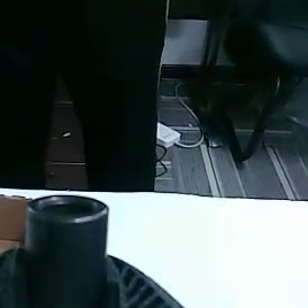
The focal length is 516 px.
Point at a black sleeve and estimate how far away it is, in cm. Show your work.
Pixel: (67, 260)
Edge pixels: (22, 279), (107, 283)
Apparent size = sqrt((107 - 22)**2 + (283 - 279)**2) = 85 px
True size ~ 2.1 cm
Distance = focal length * true size / apparent size = 516 * 2.1 / 85 = 12.7 cm
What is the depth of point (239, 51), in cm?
168.3
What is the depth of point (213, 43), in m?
1.763
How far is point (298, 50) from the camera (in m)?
1.405
